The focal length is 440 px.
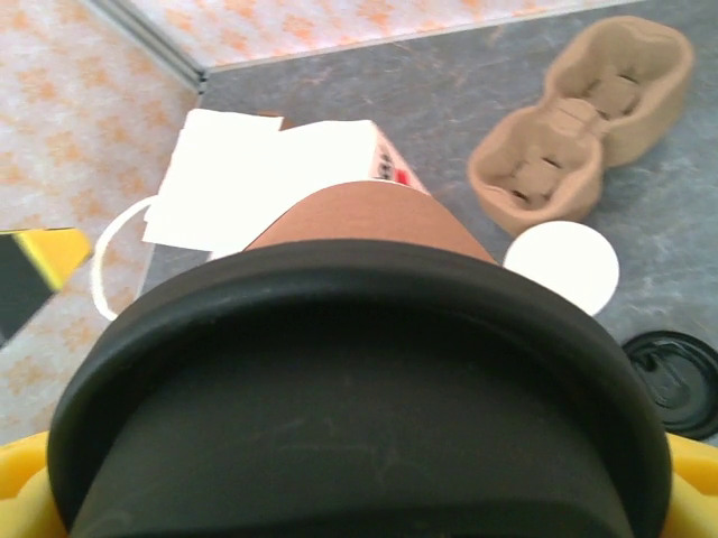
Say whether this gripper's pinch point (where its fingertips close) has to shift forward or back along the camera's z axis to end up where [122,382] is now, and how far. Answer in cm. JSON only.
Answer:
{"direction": "back", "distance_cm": 3.8}

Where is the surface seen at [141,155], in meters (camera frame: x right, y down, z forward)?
(-0.418, -0.208, 0.823)

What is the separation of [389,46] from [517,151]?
1.095ft

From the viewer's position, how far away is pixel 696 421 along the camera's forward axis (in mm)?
355

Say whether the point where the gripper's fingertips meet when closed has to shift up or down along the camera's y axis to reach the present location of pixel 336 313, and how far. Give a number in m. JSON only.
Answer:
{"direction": "up", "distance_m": 0.029}

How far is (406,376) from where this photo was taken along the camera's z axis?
0.049 metres

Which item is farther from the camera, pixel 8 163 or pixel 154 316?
pixel 8 163

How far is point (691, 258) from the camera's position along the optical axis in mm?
420

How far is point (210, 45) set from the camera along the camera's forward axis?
31.83 inches

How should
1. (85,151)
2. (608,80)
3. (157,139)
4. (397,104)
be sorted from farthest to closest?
(157,139), (85,151), (397,104), (608,80)

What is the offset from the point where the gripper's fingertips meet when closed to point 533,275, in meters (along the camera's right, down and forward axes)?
(0.147, -0.027, 0.286)

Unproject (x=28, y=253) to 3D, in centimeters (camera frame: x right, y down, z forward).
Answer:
(-17.5, -0.6, 22.6)

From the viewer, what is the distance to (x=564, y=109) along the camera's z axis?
1.321 feet

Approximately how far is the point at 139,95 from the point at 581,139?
2.517 ft

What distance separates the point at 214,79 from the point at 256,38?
0.130m

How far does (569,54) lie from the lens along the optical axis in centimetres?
41.9

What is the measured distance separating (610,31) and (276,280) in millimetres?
487

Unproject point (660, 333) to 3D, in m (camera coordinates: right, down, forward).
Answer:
(0.252, 0.058, 0.369)

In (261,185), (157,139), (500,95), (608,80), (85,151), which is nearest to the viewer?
(261,185)

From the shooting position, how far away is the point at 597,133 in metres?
0.385

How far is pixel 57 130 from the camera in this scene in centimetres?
69.3

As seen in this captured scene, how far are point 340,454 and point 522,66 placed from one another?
0.617m

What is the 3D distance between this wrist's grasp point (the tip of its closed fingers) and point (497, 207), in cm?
35.2

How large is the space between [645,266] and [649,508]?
0.447 m

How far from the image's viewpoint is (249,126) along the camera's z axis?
2.168 ft

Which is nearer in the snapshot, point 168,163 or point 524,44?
point 524,44
